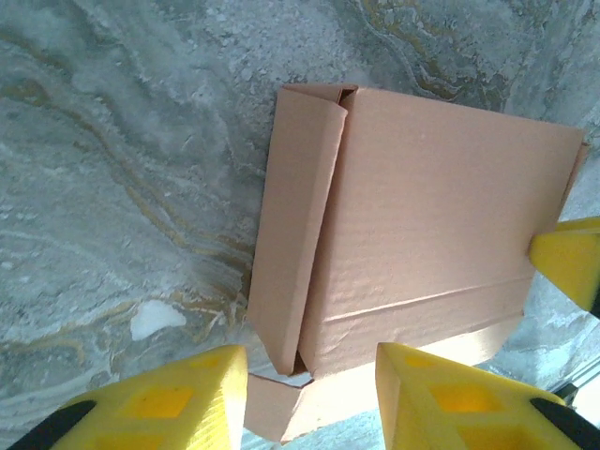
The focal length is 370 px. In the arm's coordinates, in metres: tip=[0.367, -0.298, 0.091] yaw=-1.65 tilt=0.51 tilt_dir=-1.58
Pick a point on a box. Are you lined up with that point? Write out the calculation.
Box: at (407, 203)
Going straight down, the gripper lands at: (222, 248)
Offset right in the image: about 0.057 m
Offset up in the image: about 0.024 m
Image right, in the arm's axes = (cos(yaw), sin(yaw)) = (cos(-1.65), sin(-1.65)) = (-0.079, -0.997)
Image up, in the arm's axes = (-sin(yaw), cos(yaw)) = (0.997, -0.079)
Move = offset right * image right + offset up * image up = 0.057 * (-0.079, -0.997) + 0.024 * (0.997, -0.079) = (0.019, -0.059) m
Target = tip + move = (0.367, -0.298) + (0.019, -0.059) = (0.386, -0.357) m
Distance to move = sqrt(0.019^2 + (-0.059)^2) = 0.062 m
Lined up (within 0.02 m)? 0.062 >= 0.02, so no
